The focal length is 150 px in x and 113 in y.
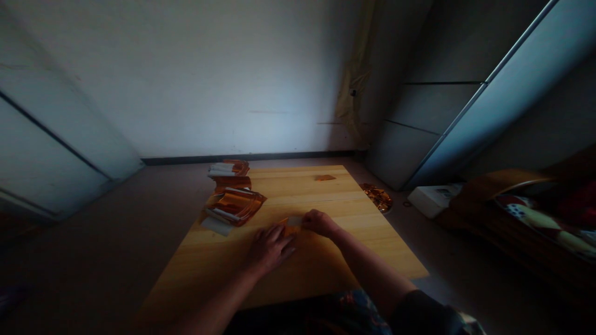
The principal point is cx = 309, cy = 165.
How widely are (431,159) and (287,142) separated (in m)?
1.35

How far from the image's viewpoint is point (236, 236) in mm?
405

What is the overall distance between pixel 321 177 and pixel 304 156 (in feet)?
4.31

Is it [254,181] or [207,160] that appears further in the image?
[207,160]

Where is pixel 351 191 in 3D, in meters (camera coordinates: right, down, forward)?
(0.177, 0.147, 0.613)

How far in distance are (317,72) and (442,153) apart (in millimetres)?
1350

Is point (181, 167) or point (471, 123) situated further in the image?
point (181, 167)

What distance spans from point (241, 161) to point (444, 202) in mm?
1350

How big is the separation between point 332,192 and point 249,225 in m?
0.33

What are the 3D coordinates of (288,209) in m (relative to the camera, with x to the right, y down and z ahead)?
(-0.074, 0.202, 0.510)

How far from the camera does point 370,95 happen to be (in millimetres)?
1521

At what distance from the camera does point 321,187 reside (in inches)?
24.69

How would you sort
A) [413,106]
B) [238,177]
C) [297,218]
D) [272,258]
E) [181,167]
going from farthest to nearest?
1. [181,167]
2. [413,106]
3. [238,177]
4. [297,218]
5. [272,258]

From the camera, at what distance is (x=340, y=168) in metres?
0.78

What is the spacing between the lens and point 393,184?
1423 millimetres

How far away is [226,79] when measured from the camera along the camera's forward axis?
1.27 m

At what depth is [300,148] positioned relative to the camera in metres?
1.80

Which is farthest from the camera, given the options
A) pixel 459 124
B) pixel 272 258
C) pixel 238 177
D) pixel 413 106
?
pixel 413 106

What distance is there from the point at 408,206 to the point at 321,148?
49.34 inches

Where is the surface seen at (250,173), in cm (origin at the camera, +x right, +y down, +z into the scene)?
(-28.0, 5.3, 70.1)

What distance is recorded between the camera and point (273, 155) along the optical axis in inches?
72.06

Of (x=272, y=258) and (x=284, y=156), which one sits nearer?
(x=272, y=258)

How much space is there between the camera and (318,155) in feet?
6.46
